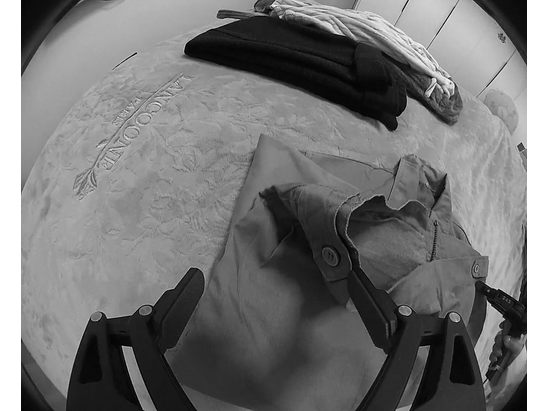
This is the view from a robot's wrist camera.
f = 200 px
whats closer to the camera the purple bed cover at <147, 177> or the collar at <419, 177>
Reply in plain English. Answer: Looks like the purple bed cover.
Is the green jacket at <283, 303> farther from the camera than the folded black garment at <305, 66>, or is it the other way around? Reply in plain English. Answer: The folded black garment is further away.
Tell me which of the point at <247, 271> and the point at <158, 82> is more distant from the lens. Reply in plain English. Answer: The point at <158, 82> is more distant.
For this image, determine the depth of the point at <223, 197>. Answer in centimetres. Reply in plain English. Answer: The camera is 19.2cm from the point at <223, 197>.
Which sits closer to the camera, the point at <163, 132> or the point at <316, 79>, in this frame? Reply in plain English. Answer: Pretty sure it's the point at <163, 132>.
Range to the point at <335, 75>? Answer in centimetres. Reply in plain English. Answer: The depth is 24.9cm.
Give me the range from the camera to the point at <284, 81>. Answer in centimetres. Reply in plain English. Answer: Maybe 27.8cm.
